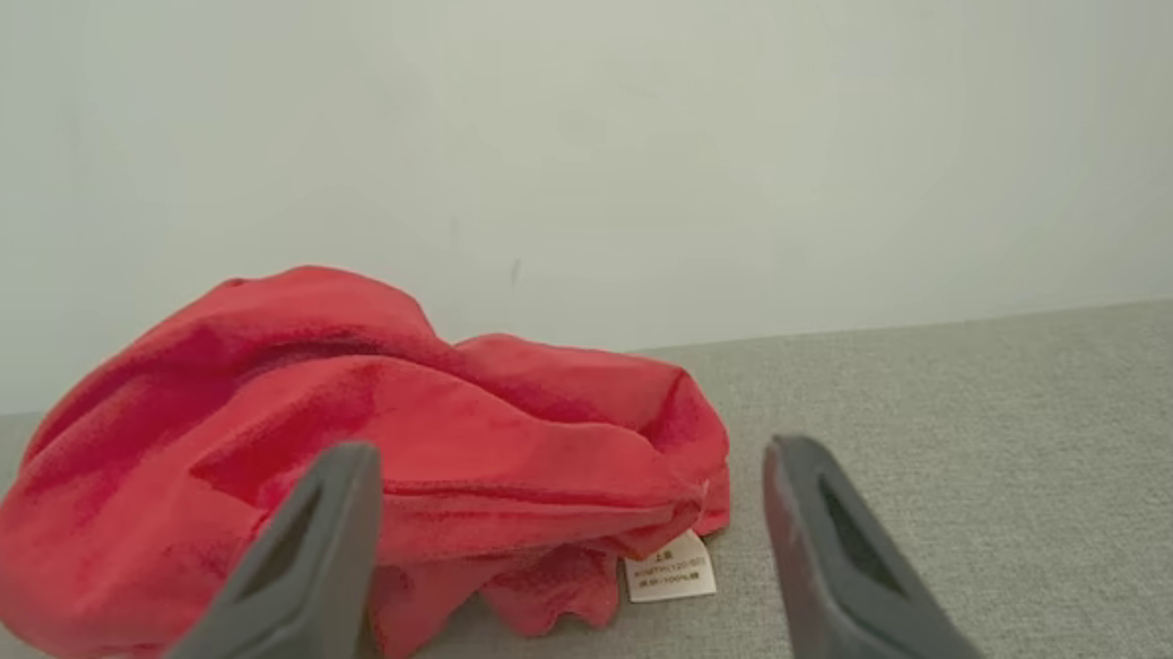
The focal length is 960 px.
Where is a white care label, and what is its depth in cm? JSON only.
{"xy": [669, 577], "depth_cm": 29.5}
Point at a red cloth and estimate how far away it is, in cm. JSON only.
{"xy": [548, 444], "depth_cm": 23.7}
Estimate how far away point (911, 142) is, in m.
0.58
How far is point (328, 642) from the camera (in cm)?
8.8
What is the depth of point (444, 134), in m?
0.60
